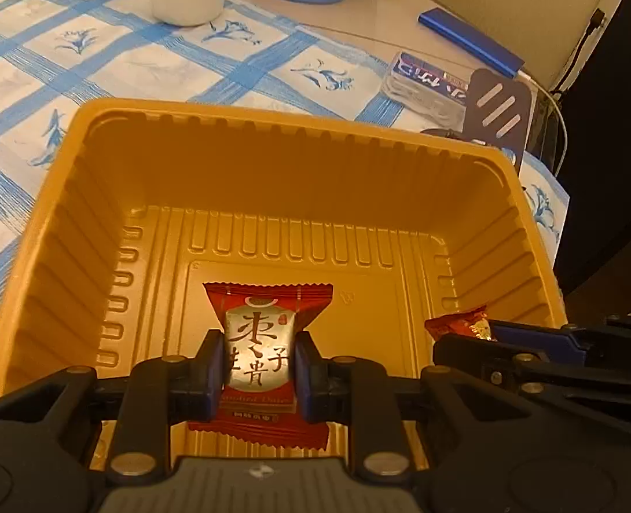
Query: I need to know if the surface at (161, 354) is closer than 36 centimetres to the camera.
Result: Yes.
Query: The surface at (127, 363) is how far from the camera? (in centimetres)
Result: 20.4 centimetres.
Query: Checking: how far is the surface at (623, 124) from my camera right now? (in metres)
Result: 0.563 metres.
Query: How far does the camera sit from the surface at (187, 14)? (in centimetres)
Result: 37.1 centimetres.
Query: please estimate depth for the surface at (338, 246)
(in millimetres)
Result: 275 millimetres.
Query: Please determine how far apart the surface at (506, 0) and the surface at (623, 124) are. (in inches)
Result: 18.2 inches.
